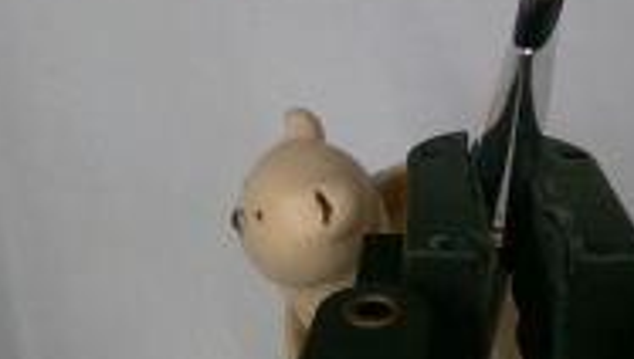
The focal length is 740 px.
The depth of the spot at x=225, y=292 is 0.238 m.
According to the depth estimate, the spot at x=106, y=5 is 0.301 m from the camera.
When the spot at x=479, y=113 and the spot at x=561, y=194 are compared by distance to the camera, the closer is the spot at x=561, y=194.
